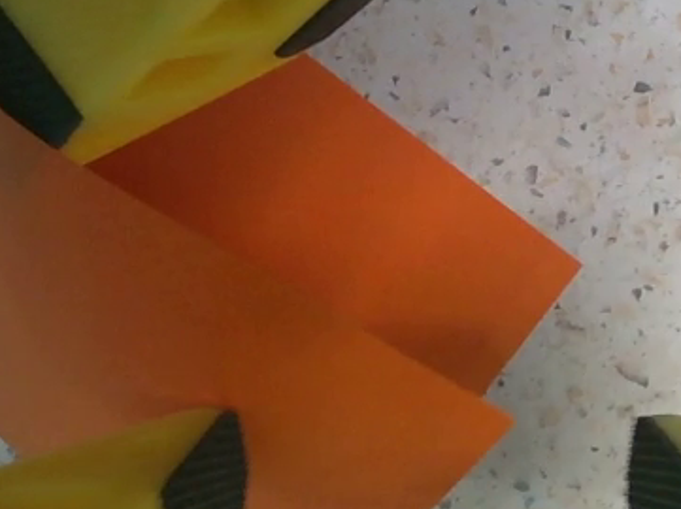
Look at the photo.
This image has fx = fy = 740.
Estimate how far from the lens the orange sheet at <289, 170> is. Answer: Approximately 0.142 meters.
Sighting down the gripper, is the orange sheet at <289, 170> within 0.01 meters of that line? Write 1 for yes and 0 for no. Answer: 0
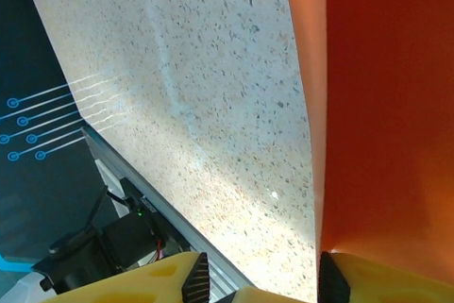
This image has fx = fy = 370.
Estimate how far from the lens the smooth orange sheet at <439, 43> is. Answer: Approximately 0.101 meters.
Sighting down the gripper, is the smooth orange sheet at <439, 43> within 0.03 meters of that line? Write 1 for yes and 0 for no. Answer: 0
